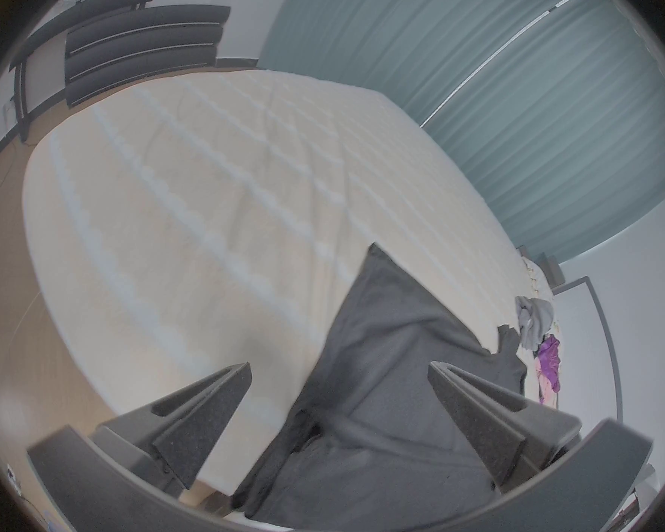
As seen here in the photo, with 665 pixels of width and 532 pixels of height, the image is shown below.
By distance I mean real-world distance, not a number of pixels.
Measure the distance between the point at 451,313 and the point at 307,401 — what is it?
0.248 m

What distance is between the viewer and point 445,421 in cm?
18.3

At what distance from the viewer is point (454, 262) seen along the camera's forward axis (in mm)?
359

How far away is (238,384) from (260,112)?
37.2 cm

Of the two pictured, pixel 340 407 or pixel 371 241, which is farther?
pixel 371 241

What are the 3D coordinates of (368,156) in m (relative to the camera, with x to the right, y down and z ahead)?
(0.070, -0.222, 0.362)

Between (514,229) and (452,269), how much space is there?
5.238 ft

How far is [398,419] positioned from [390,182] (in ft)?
1.255

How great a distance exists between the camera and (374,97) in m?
0.769

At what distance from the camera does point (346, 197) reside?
0.267m

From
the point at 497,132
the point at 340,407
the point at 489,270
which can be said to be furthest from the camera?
the point at 497,132

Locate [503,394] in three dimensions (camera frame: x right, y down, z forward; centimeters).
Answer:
(6.2, 4.6, 4.7)

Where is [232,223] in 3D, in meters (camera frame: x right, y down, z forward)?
(-0.094, -0.040, 0.170)

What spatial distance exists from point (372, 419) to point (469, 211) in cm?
74.3

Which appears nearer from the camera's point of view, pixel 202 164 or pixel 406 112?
pixel 202 164

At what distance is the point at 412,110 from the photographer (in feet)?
3.613

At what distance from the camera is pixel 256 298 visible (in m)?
0.155

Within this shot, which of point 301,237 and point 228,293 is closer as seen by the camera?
point 228,293

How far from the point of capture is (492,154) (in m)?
1.011

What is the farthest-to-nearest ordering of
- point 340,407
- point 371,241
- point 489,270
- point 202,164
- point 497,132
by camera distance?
1. point 497,132
2. point 489,270
3. point 371,241
4. point 202,164
5. point 340,407

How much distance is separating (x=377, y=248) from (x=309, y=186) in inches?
4.61

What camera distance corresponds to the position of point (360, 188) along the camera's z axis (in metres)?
0.296

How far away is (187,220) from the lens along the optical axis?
14.9 cm
